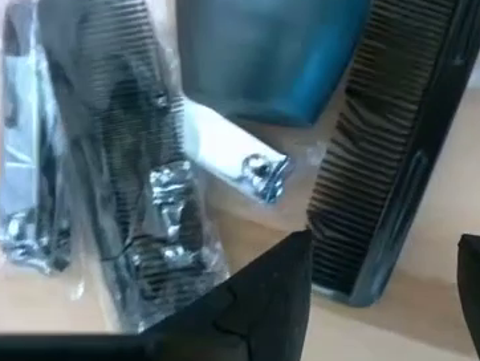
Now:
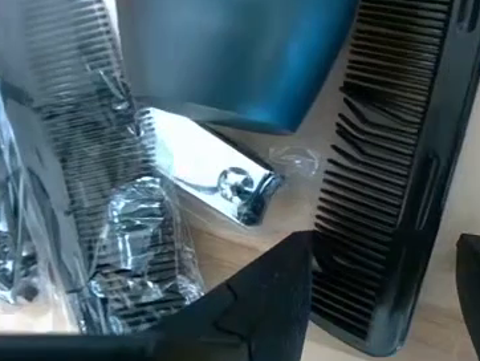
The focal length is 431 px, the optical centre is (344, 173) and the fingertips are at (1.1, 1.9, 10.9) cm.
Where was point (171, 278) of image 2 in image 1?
[196, 248]
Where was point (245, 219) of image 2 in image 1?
[263, 196]
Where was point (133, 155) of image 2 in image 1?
[167, 142]
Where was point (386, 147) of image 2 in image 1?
[379, 144]
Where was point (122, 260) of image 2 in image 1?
[157, 232]
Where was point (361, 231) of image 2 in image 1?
[352, 210]
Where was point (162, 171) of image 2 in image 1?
[191, 156]
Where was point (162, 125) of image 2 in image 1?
[192, 117]
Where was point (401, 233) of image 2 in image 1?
[387, 213]
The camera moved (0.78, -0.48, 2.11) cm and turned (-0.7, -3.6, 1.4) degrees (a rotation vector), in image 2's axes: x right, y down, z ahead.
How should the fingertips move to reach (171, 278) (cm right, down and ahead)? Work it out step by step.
Match in image 1: (196, 248)
Lens distortion: small
With the camera's turn undone = (196, 248) rotated by (0.7, 3.6, -1.4) degrees = (228, 244)
Disparity in x = 228 - 171 = 57 px
Pixels from centre = 228 - 344 = -116 px
Depth = (focal length * move right - pixels from centre * move ahead) / disparity = (431 * 0.78 - (-116) * 2.11) / 57 = (336.18 - (-244.76)) / 57 = 580.94 / 57 = 10.2 cm
Right of the camera = (x - centre x) * depth / focal length = (171 - 344) * 10.2 / 431 = -4.1 cm
Down from the camera = (y - centre y) * depth / focal length = (278 - 173) * 10.2 / 431 = 2.5 cm
Offset = (right, down, depth) - fingertips = (-4.1, 2.5, 10.2) - (1.1, 1.9, 10.9) = (-5.2, 0.6, -0.7) cm
Between the fingers? no
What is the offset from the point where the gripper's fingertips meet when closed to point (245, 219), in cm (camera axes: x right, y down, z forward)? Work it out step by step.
Match in image 1: (263, 196)
Lens distortion: small
With the camera's turn undone = (263, 196) rotated by (0.7, 3.6, -1.4) degrees = (291, 192)
Disparity in x = 291 - 245 = 46 px
Pixels from centre = 291 - 344 = -53 px
Depth = (focal length * move right - pixels from centre * move ahead) / disparity = (431 * 0.78 - (-53) * 2.11) / 46 = (336.18 - (-111.83)) / 46 = 448.01 / 46 = 9.7 cm
Right of the camera = (x - centre x) * depth / focal length = (245 - 344) * 9.7 / 431 = -2.2 cm
Down from the camera = (y - centre y) * depth / focal length = (219 - 173) * 9.7 / 431 = 1.0 cm
Offset = (right, down, depth) - fingertips = (-2.2, 1.0, 9.7) - (1.1, 1.9, 10.9) = (-3.3, -0.9, -1.2) cm
Between the fingers? maybe
